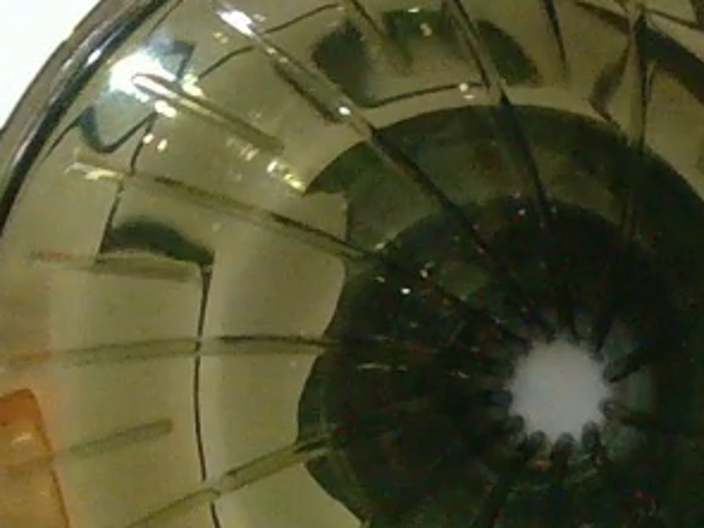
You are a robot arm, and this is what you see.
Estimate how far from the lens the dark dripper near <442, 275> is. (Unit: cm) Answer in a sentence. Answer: From the lens, the dark dripper near <442, 275> is about 14.4 centimetres away.
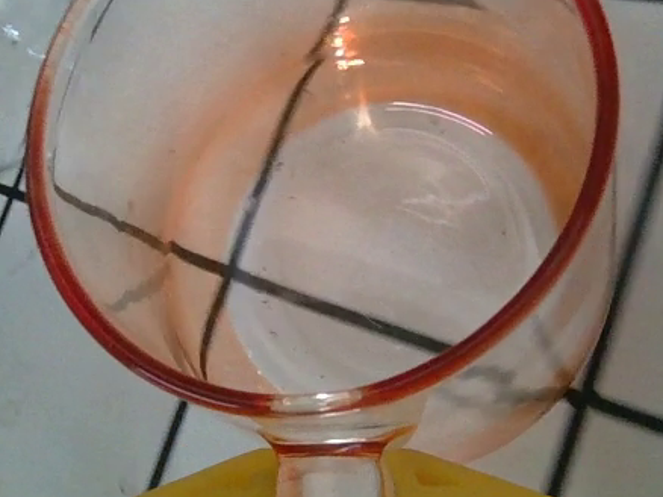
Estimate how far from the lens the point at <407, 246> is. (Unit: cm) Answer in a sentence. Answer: From the lens, the point at <407, 246> is about 15.8 centimetres away.
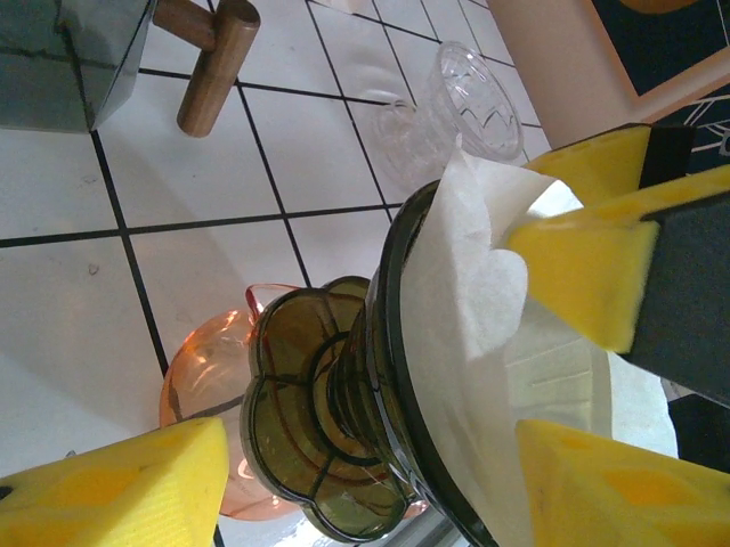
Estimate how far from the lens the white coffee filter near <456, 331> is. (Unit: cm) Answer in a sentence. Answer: From the lens, the white coffee filter near <456, 331> is about 8.6 centimetres away.
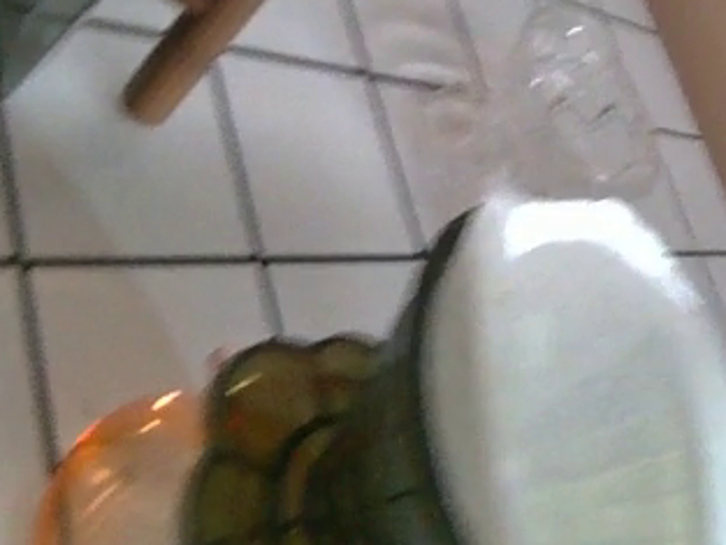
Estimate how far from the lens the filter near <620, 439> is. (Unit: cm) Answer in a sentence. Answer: From the lens, the filter near <620, 439> is about 20.1 centimetres away.
